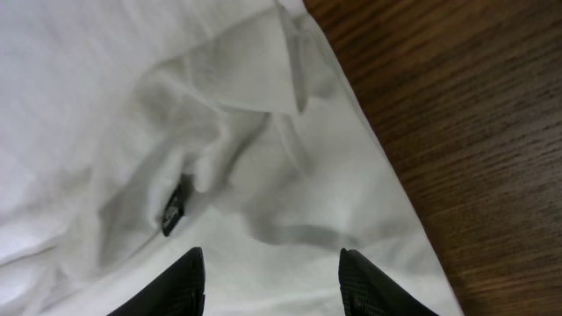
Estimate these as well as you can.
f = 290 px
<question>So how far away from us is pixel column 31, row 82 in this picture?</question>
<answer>Approximately 12.5 centimeters</answer>
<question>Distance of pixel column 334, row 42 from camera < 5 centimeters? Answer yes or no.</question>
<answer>No</answer>
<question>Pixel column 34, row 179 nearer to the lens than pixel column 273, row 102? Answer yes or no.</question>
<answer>No</answer>
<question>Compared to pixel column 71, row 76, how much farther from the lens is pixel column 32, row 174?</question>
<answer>Approximately 2.5 centimeters</answer>
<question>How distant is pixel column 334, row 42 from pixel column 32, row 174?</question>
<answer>Approximately 15.9 centimeters</answer>
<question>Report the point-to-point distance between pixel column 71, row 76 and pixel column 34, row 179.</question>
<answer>Approximately 6.4 centimeters</answer>
